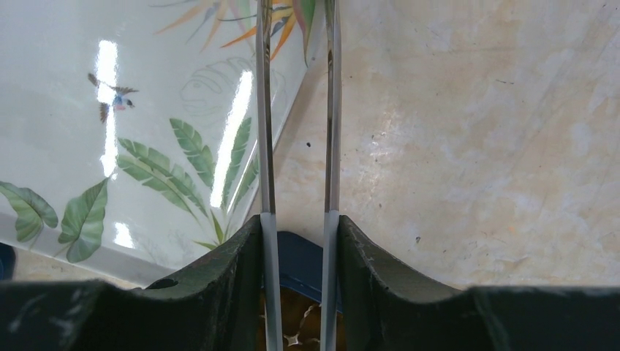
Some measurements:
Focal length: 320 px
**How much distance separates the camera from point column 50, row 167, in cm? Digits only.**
22.4

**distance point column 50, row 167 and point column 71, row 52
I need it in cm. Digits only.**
8.5

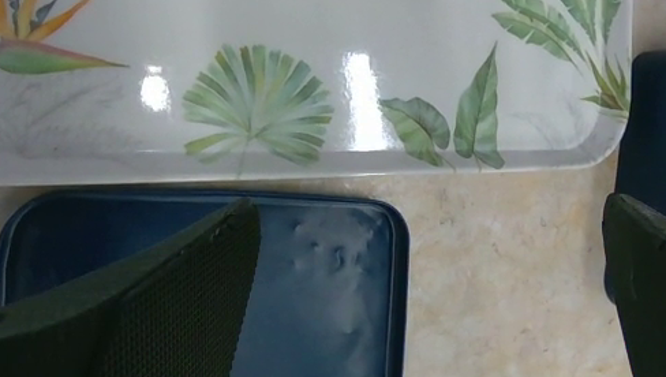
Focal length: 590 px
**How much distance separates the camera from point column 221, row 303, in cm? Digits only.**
12.9

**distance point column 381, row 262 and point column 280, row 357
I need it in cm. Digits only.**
7.0

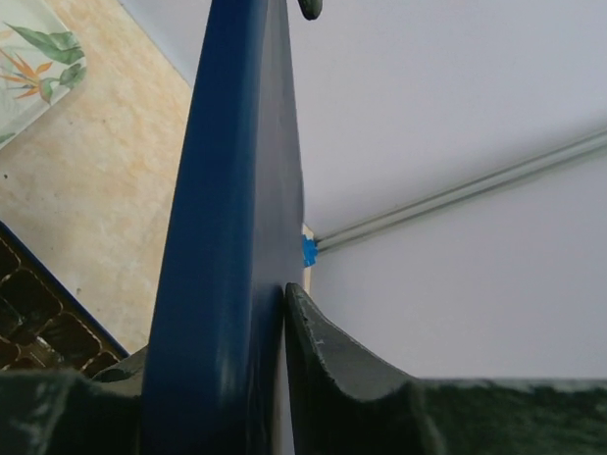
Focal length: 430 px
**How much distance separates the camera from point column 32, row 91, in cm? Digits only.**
39.1

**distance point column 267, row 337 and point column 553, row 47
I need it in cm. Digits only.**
67.6

